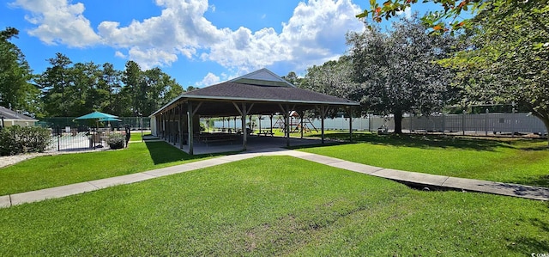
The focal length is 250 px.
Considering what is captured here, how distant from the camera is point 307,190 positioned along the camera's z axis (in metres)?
5.57

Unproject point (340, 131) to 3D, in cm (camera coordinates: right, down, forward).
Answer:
(787, 41, 2998)

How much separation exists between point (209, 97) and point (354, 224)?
8.64m

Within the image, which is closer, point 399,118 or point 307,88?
point 399,118

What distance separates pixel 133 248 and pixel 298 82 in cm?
5868

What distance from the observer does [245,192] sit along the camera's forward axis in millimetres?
5457

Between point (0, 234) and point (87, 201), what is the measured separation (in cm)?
136

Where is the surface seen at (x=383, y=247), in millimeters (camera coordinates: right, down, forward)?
(1423, 1540, 3254)

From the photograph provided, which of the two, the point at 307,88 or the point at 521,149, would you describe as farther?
the point at 307,88

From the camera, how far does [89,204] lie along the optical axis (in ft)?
15.7

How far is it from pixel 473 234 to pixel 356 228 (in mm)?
1570

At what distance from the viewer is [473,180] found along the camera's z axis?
6.22m

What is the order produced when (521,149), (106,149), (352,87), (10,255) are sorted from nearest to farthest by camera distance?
(10,255)
(521,149)
(106,149)
(352,87)

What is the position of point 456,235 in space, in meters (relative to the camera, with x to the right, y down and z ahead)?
(2.54, 1.50, 3.49)

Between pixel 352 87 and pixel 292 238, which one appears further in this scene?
pixel 352 87

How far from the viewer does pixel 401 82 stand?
56.3 feet

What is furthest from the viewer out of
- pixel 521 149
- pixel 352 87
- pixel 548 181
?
pixel 352 87

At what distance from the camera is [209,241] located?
339 centimetres

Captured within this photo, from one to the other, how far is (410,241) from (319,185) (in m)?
2.70

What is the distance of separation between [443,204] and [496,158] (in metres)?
7.37

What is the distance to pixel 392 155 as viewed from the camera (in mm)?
10602

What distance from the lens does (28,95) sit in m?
38.0

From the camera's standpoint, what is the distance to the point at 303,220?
407 cm
